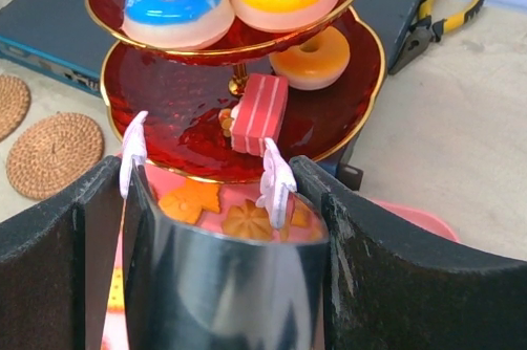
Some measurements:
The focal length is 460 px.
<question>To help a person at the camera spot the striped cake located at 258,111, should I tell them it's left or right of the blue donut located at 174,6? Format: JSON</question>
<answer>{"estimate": "right"}</answer>
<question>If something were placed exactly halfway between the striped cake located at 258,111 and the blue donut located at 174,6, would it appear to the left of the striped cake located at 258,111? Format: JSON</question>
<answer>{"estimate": "yes"}</answer>
